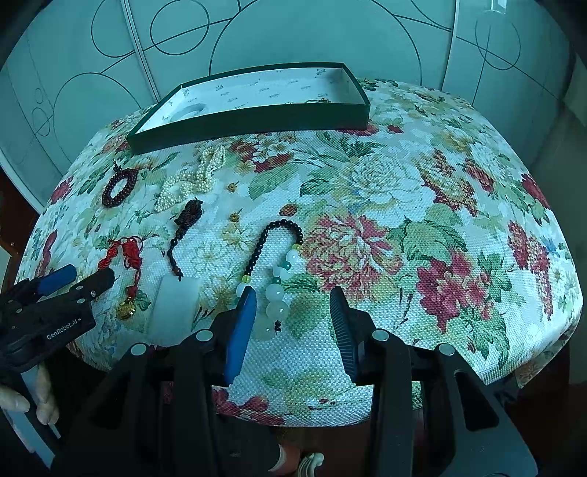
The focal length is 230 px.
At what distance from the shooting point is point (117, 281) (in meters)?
0.157

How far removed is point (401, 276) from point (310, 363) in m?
0.085

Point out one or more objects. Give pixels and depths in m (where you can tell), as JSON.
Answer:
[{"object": "green box", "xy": [257, 121], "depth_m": 0.238}, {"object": "floral tablecloth", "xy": [422, 191], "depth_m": 0.186}, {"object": "black-and-jade bead string", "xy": [275, 290]}, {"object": "gold chain", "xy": [319, 101]}, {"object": "white bangle", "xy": [191, 110]}]

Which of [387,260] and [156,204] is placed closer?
[387,260]

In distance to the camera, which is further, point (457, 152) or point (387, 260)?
point (457, 152)

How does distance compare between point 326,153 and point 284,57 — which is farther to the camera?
point 284,57

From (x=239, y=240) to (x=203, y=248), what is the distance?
1.19 inches

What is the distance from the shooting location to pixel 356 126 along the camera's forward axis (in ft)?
0.781

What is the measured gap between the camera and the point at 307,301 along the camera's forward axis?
5.57 inches

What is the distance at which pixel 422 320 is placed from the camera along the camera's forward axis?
0.412 ft

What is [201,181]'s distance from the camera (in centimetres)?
20.0

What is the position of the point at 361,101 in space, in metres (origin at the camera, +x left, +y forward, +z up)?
(-0.087, 0.245, 0.175)

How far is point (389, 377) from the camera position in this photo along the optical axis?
0.181 feet

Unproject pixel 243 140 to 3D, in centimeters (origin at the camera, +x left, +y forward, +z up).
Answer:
(6.0, 24.7, 11.4)

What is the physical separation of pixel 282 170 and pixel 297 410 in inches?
7.74

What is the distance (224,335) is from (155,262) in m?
0.127

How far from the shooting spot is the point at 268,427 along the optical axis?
109mm

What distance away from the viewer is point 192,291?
14.4 cm
